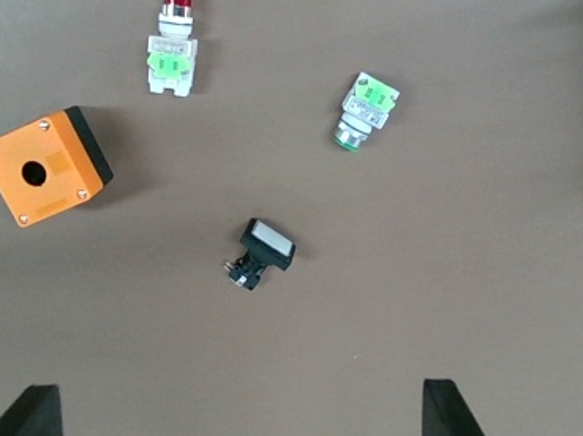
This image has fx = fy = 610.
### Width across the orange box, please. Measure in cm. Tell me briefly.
The orange box: about 8.8 centimeters.

